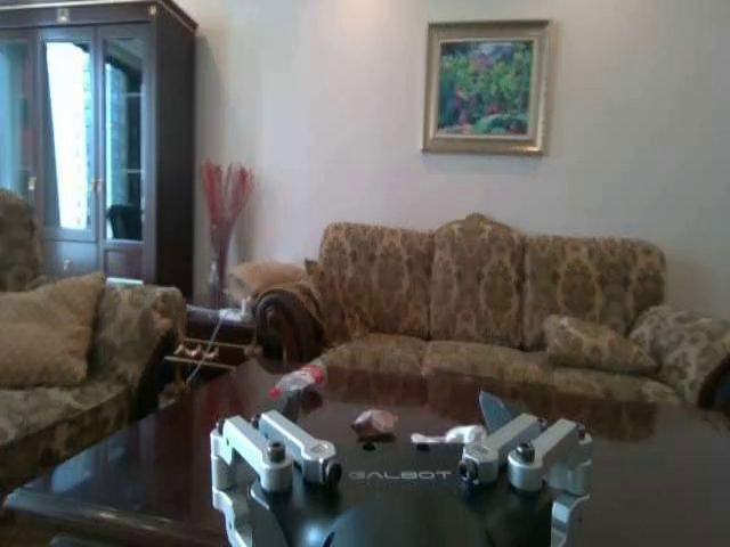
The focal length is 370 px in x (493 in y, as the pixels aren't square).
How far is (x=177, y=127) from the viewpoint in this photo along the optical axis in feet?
8.845

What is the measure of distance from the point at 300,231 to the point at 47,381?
5.755ft

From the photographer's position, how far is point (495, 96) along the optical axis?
245.2 centimetres

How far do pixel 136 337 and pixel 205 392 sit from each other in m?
0.528

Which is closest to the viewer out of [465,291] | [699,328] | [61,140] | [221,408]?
[221,408]

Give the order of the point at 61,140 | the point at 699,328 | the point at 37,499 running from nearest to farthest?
the point at 37,499
the point at 699,328
the point at 61,140

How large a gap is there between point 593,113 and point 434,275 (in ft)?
4.258

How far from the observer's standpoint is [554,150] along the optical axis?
2.407 meters

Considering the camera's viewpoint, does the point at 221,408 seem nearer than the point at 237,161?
Yes

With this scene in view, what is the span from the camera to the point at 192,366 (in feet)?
6.599

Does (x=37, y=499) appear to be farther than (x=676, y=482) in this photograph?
No

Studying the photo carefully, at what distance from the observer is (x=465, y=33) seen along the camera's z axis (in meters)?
2.457

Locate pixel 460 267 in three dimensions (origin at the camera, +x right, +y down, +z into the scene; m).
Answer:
(0.552, -0.059, 2.243)

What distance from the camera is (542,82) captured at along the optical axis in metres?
2.381

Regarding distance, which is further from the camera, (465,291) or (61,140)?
(61,140)

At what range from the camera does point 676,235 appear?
2276 mm

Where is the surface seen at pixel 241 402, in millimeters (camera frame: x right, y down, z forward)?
(-336, 241, 968)

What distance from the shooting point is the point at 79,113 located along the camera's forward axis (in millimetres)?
2638

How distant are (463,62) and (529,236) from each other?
98.6 centimetres

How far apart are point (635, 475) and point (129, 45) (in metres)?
3.192

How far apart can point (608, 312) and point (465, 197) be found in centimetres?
99.9

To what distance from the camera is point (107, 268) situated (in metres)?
2.583

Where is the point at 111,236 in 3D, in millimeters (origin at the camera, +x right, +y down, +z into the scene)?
(-1845, -235, 2622)
